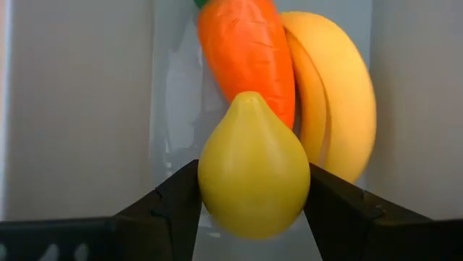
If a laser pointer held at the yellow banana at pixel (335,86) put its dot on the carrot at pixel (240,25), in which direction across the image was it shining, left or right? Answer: left
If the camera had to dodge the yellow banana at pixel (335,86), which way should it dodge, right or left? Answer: left
